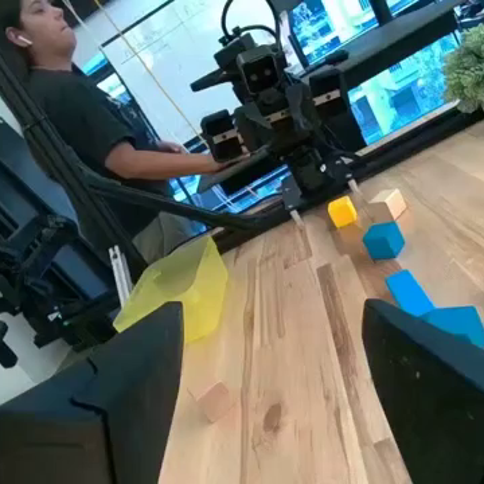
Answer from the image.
To hold on to the blue cube at <382, 239> with a single half-width crop, which side should I cut away, left or right?

left

Would shoving the blue cube at <382, 239> leftward bring it closer to the middle of the picture?

yes

